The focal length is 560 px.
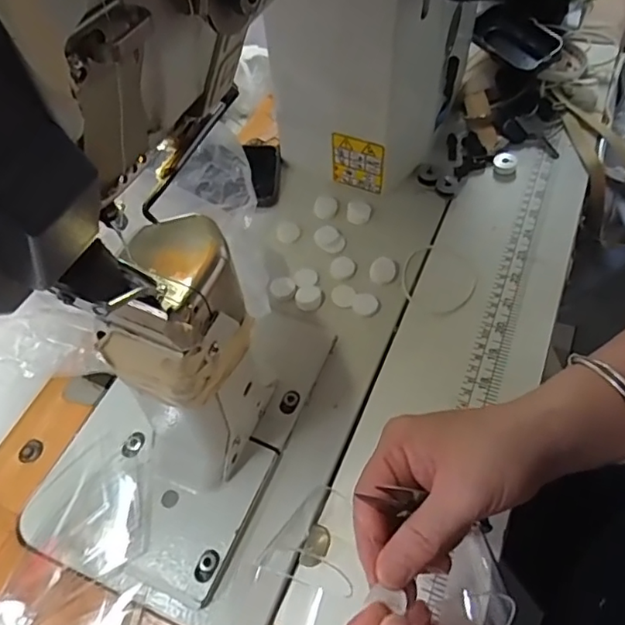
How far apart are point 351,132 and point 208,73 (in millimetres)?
310

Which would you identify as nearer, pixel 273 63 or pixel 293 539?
pixel 293 539

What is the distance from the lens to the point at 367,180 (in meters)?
0.516

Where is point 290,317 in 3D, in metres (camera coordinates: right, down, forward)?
(-0.017, 0.003, 0.453)

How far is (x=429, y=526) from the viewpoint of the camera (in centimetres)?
27.2

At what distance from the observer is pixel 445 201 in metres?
0.510

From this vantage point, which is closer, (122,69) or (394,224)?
(122,69)

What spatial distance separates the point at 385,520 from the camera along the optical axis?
29.2 cm

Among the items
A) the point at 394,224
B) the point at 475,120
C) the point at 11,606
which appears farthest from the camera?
the point at 475,120

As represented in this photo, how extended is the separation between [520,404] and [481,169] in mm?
299

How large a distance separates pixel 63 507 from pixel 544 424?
30.6cm

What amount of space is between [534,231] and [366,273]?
151 millimetres

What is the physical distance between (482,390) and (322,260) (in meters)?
0.170

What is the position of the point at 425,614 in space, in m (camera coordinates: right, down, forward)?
(0.055, 0.144, 0.280)

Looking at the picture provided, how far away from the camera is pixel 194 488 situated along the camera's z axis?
1.256 ft

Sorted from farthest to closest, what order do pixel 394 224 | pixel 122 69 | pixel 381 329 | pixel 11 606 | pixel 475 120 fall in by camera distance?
pixel 475 120
pixel 394 224
pixel 381 329
pixel 11 606
pixel 122 69

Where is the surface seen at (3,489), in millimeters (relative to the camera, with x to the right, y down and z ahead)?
(-207, 117, 403)

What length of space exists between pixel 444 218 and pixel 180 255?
0.299 metres

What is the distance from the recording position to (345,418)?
41.4 cm

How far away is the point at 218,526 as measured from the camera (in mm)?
372

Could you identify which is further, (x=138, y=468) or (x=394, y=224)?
(x=394, y=224)

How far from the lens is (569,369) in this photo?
0.332 m

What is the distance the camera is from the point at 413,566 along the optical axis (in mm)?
273
